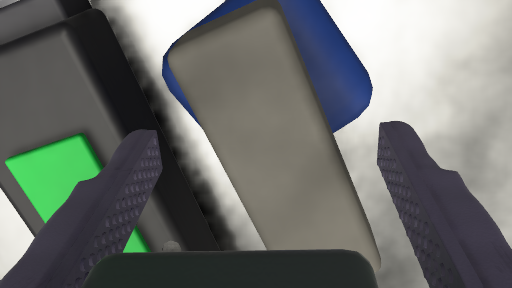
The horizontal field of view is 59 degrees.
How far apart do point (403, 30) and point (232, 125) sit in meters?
0.12

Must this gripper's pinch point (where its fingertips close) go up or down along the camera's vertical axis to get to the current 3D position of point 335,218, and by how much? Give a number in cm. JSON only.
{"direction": "down", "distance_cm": 3.3}

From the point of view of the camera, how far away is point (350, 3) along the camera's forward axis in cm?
23.9

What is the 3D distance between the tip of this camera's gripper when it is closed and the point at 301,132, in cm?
2.7

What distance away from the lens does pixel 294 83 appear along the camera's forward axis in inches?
7.13

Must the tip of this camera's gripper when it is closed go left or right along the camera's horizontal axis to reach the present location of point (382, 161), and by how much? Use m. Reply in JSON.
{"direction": "right", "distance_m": 0.039}

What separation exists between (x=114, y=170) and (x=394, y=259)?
0.23 metres

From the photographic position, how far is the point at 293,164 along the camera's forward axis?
196 millimetres

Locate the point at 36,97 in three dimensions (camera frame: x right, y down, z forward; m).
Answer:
(-0.104, -0.022, 0.214)

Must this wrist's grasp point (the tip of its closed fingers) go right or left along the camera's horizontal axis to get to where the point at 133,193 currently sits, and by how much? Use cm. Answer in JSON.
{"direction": "left", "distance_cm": 4.2}

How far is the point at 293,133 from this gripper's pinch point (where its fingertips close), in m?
0.03

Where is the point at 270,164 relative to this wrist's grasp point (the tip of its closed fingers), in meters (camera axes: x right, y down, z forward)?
(0.002, 0.008, 0.028)

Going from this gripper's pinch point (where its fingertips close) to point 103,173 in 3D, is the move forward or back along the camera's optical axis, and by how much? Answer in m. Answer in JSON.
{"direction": "back", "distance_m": 0.032}

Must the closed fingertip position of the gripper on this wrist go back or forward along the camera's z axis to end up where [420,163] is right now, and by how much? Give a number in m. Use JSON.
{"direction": "back", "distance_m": 0.038}

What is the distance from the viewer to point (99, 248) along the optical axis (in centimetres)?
11.3

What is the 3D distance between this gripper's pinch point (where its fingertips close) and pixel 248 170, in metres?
0.03

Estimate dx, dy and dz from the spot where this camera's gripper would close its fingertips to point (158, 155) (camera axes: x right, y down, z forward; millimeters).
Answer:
(-41, 4, 0)

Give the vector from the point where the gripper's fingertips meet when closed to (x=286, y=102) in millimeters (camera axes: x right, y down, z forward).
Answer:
(8, -18, 16)

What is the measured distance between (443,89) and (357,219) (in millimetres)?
101

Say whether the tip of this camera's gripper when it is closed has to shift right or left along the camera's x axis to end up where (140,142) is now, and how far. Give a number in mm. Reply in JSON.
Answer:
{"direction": "left", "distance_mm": 44}
